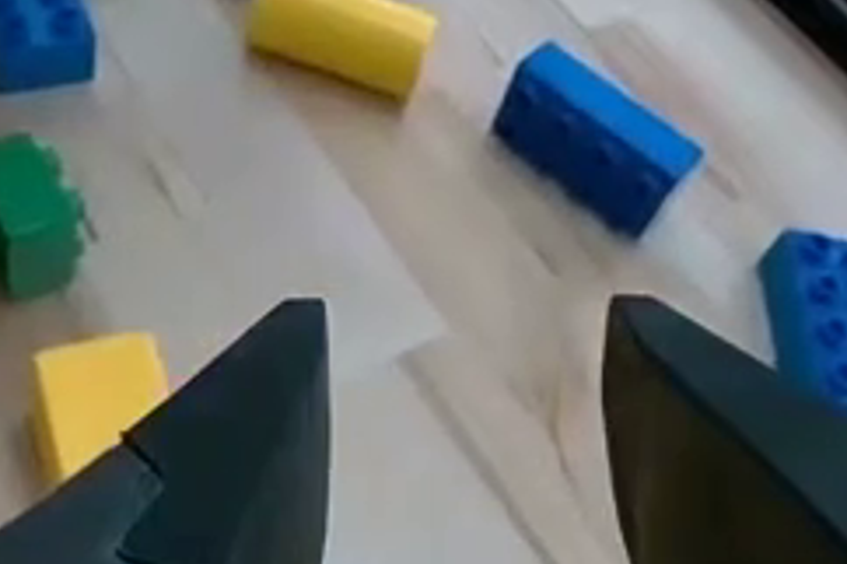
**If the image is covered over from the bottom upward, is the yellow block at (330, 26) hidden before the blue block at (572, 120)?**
no

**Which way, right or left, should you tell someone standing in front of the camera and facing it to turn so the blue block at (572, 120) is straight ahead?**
left

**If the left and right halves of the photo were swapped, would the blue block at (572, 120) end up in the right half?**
no

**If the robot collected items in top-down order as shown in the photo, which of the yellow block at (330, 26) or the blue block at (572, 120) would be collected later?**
the blue block

